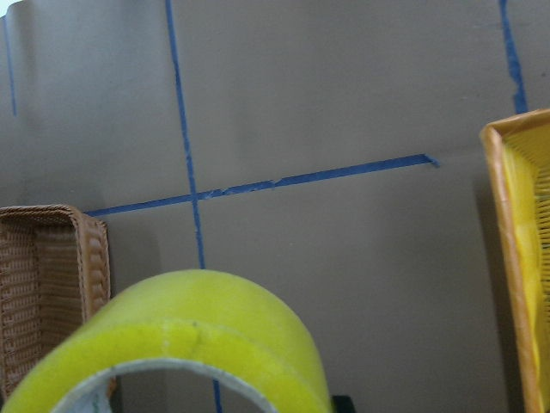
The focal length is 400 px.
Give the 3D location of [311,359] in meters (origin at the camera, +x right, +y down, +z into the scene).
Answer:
(0.011, 0.049, 0.126)

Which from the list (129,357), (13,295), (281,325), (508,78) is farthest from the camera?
(13,295)

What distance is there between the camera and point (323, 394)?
0.375 ft

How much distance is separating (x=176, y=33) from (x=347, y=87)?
27.0cm

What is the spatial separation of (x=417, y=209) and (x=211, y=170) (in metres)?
0.269

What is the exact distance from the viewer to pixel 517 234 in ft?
1.055

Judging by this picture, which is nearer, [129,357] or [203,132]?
[129,357]

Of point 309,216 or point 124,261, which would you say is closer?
point 309,216

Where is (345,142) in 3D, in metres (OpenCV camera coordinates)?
(0.079, -0.071, 0.448)

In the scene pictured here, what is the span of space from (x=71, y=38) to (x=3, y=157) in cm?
28.5

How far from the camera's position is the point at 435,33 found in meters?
0.402

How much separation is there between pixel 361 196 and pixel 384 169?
3.9cm

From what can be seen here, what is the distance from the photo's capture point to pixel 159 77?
57.5cm

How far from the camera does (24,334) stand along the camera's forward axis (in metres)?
0.695

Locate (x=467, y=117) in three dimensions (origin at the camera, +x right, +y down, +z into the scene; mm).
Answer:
(189, -86, 390)

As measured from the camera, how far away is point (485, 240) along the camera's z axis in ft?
1.267

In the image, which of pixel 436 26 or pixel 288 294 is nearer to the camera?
pixel 436 26

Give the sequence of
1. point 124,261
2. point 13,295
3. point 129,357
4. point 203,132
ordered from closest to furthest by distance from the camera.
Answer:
point 129,357, point 203,132, point 124,261, point 13,295

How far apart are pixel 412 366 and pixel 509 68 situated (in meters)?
0.312

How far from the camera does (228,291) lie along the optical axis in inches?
5.16

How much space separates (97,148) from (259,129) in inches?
11.88

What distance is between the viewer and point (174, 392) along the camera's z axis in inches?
22.67

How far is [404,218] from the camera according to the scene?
421 mm
